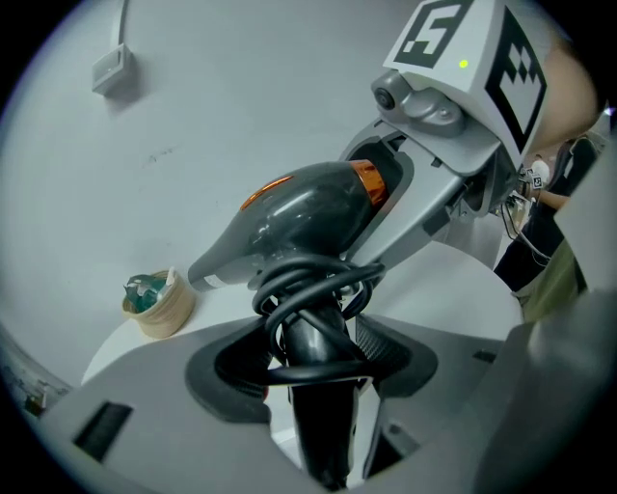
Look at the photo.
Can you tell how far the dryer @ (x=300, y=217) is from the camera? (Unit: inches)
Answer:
4.0 inches
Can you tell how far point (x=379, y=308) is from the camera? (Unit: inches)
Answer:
8.2 inches
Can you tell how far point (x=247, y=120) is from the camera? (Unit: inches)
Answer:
9.6 inches
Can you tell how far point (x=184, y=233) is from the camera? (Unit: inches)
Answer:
11.2 inches
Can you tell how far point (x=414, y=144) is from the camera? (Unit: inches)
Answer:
3.1 inches
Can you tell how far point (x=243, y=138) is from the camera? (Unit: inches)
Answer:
10.2 inches
